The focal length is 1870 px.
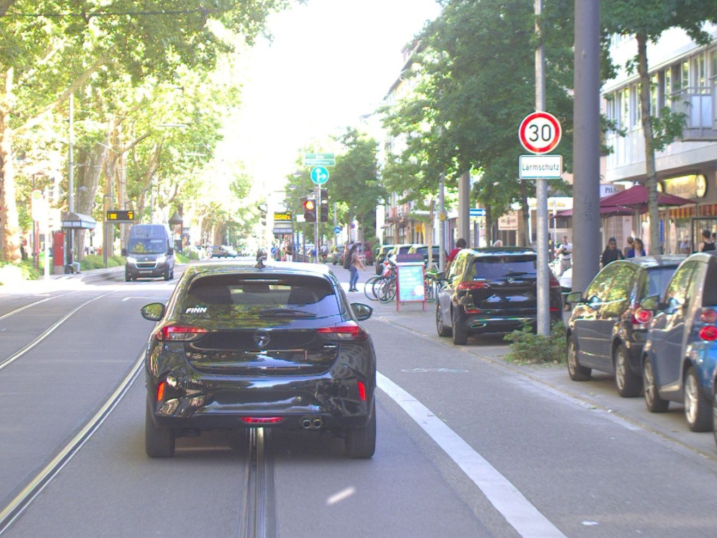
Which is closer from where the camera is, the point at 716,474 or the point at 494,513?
the point at 494,513

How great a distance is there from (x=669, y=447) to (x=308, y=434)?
3796mm

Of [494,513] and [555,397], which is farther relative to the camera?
[555,397]

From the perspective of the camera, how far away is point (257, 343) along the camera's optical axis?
12.9 metres

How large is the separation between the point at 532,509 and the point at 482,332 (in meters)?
18.8

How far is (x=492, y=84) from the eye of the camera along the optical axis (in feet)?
147

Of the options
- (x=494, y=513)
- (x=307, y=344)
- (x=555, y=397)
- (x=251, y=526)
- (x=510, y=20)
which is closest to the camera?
(x=251, y=526)

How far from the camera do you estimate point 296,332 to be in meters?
12.9

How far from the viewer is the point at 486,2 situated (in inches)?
1791

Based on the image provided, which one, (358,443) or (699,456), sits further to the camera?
(699,456)

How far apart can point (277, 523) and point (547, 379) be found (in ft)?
41.3

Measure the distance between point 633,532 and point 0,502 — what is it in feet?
12.5

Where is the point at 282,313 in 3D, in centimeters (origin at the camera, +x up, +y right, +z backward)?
(-31, -53, -1306)

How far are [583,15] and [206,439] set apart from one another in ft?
48.3

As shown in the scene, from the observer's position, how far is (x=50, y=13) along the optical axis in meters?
62.0

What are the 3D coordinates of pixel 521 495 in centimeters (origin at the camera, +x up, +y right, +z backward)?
(-145, 105, -1208)

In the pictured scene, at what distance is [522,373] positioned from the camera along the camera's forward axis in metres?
24.0

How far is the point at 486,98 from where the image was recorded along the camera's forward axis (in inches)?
1785

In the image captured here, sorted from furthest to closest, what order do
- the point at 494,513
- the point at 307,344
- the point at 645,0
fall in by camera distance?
1. the point at 645,0
2. the point at 307,344
3. the point at 494,513

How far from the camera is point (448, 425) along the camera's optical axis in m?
16.8

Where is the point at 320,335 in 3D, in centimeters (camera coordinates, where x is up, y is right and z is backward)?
(-46, -26, -1296)

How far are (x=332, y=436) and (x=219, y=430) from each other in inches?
38.0

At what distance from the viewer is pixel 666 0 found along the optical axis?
25786 mm
